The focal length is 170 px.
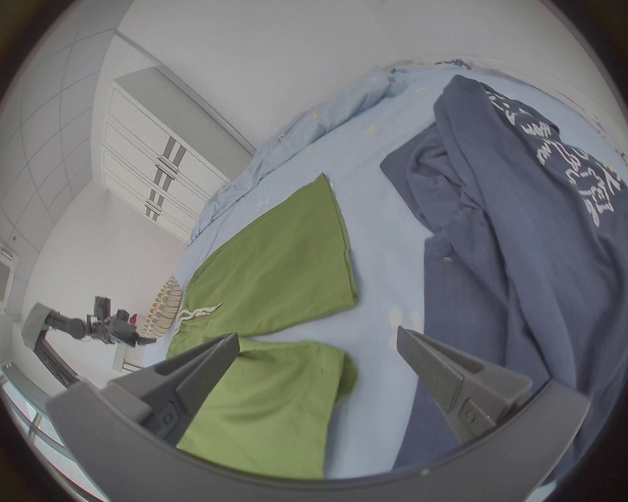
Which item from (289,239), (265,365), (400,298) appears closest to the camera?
(400,298)

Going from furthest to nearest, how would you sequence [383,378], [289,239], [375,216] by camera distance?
[289,239] > [375,216] > [383,378]

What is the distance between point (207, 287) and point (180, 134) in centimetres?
139.7

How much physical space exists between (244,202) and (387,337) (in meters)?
0.65

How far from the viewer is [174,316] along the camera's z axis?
0.48 metres

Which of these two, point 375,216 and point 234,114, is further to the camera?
point 234,114

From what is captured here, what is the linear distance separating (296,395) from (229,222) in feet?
2.00

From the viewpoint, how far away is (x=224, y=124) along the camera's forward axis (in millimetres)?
1284

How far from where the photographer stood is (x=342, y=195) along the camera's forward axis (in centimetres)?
24.2

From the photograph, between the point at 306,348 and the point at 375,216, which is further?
the point at 375,216

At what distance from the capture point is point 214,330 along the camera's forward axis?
0.22m

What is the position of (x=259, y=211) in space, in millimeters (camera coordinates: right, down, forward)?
(-143, -107, 434)

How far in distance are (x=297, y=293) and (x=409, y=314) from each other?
113 mm

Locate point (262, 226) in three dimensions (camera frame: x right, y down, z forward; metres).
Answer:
(-0.105, -0.052, 0.344)

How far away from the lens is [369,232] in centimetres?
17.8

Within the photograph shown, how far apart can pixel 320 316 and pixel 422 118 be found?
36.2 cm

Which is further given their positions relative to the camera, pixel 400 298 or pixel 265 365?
pixel 265 365

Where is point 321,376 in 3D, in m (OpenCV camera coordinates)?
(0.006, 0.091, 0.106)

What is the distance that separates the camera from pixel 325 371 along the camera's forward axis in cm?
10.6

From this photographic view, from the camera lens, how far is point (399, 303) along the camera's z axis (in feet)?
0.40

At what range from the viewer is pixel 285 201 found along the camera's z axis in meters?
0.35

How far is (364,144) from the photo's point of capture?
0.29m

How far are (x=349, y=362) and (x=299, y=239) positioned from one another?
163mm
